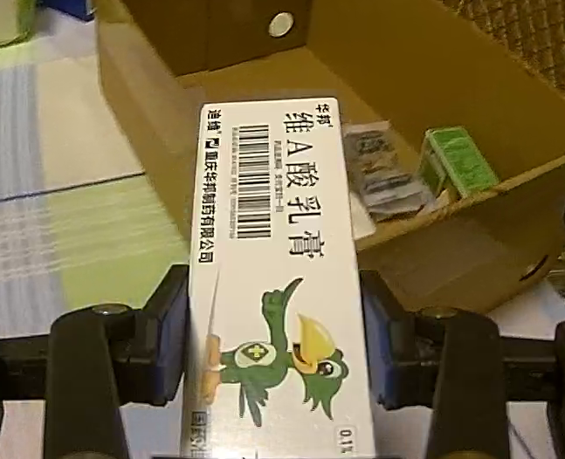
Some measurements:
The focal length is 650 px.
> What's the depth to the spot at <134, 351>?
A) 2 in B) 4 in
B
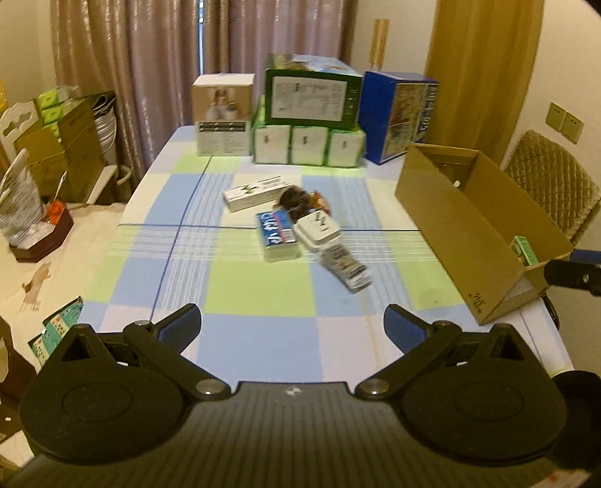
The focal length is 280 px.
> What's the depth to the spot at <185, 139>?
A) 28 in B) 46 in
A
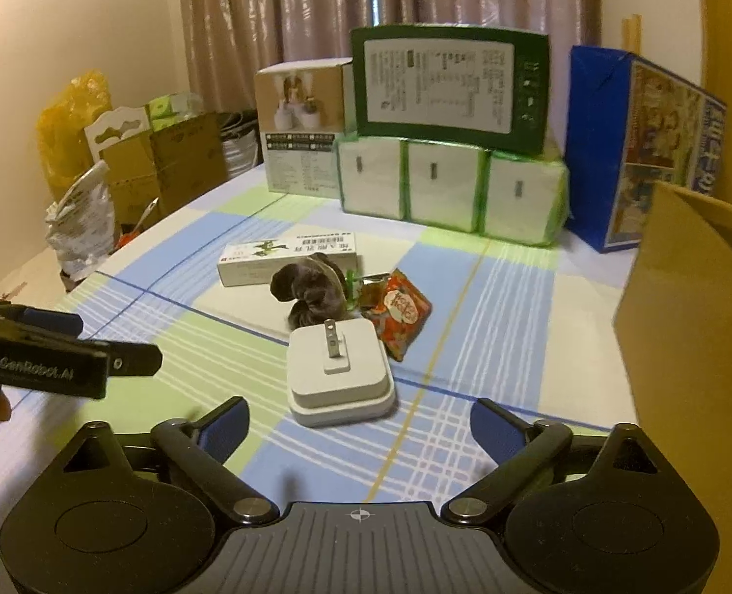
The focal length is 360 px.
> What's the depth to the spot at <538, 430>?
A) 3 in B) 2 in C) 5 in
A
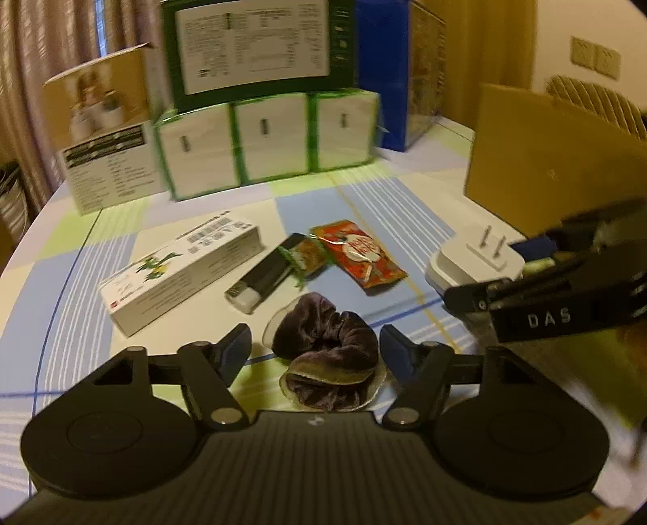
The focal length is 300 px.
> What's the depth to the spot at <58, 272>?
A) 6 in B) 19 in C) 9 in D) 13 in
C
